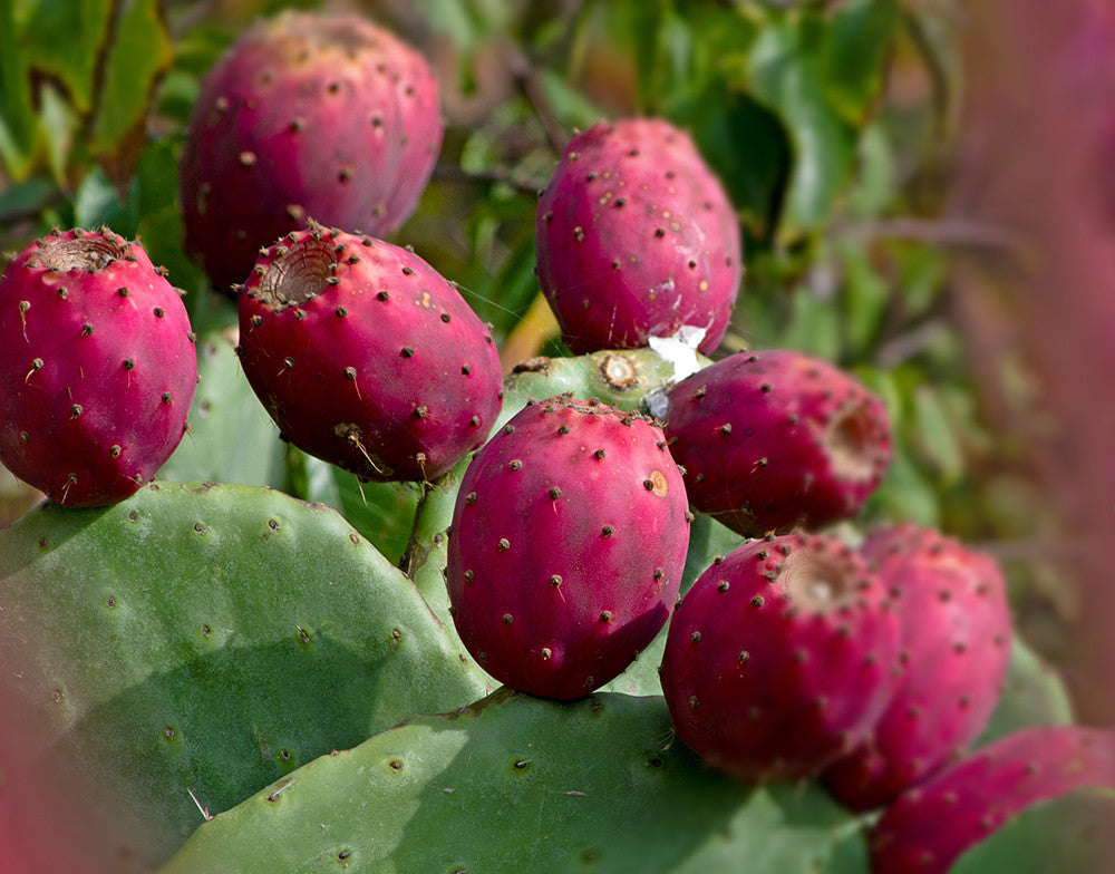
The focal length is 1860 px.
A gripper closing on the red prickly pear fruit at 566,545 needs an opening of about 2 inches.
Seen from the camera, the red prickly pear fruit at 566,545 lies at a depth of 16 inches.
